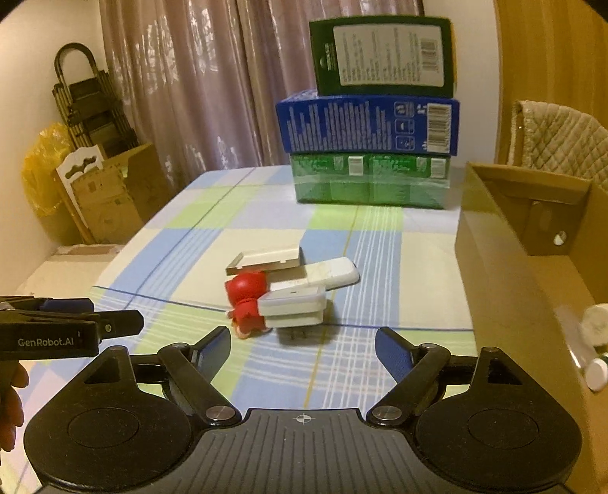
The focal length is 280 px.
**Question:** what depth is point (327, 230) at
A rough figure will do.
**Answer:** About 0.43 meters.

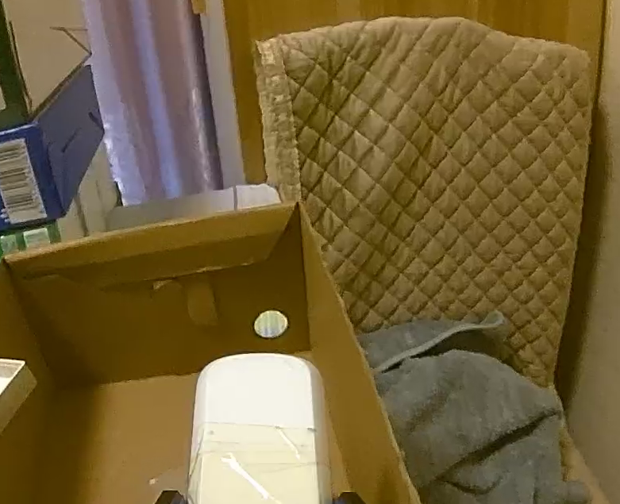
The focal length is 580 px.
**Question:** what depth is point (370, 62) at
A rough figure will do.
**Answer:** About 0.64 meters.

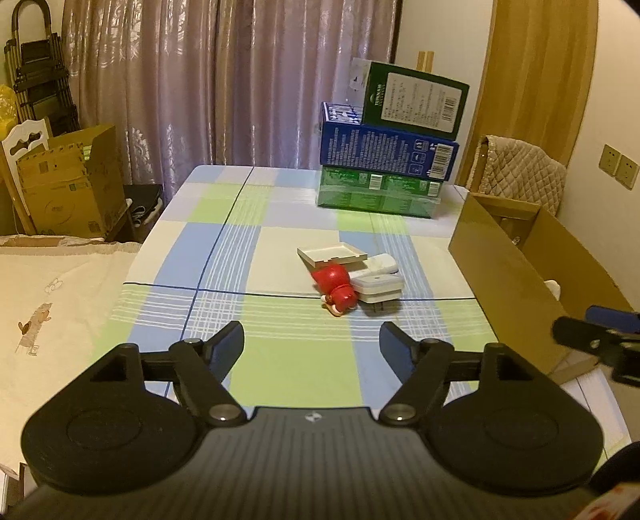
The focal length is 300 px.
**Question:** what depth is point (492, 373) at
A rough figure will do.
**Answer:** About 0.07 meters.

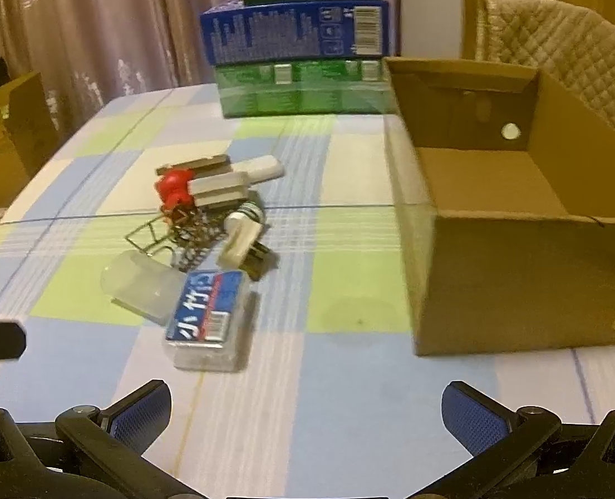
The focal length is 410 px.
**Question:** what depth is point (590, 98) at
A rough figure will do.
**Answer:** About 0.68 meters.

